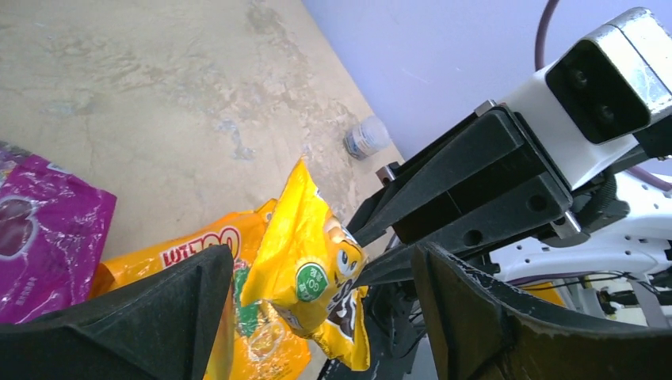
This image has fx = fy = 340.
The purple pouch, left or right of the fingertips, and how much?
[A] 0.170 metres right [B] 0.170 metres left
B
The yellow packet near (309, 264) sideways from the fingers: how far, in m?
0.004 metres left
